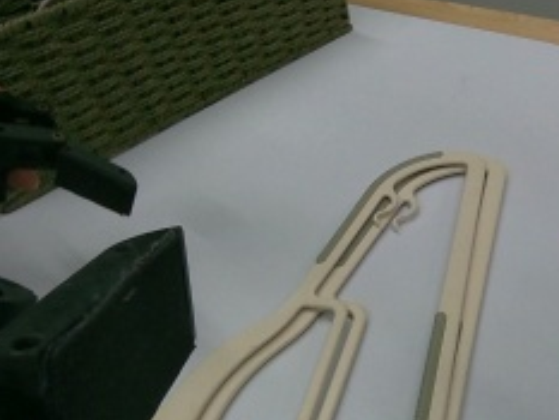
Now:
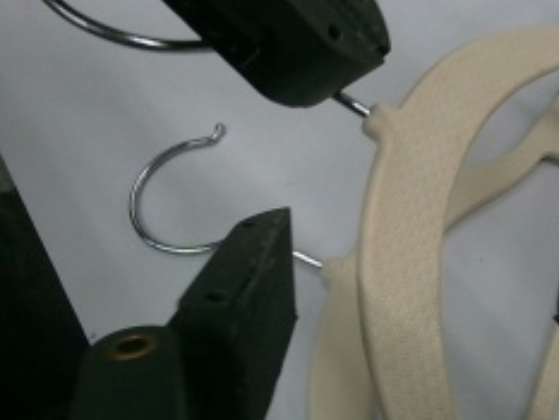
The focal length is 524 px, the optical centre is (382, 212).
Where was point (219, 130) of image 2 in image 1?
hidden
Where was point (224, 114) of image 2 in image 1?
hidden
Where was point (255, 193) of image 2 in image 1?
hidden
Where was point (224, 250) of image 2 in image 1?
on the gripper
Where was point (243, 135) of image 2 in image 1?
hidden
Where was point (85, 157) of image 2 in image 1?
hidden
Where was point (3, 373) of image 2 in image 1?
out of view
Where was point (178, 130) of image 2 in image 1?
hidden
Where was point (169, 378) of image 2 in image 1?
on the gripper
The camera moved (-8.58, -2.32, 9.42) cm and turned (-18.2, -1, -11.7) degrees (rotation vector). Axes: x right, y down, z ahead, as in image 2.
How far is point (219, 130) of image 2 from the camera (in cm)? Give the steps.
Same point in image 1: hidden, so can't triangulate
Estimated depth ≈ 19.4 cm
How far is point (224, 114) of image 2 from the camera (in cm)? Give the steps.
Same point in image 1: hidden, so can't triangulate
Estimated depth ≈ 20.0 cm
